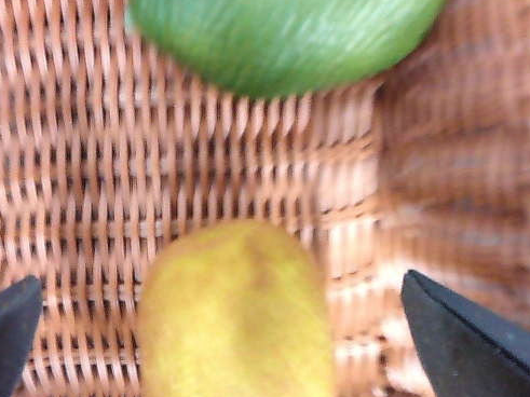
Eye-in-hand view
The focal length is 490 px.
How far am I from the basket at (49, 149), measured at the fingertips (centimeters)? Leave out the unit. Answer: 8.4
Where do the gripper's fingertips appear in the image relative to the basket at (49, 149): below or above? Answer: below
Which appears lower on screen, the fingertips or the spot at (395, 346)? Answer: the spot at (395, 346)
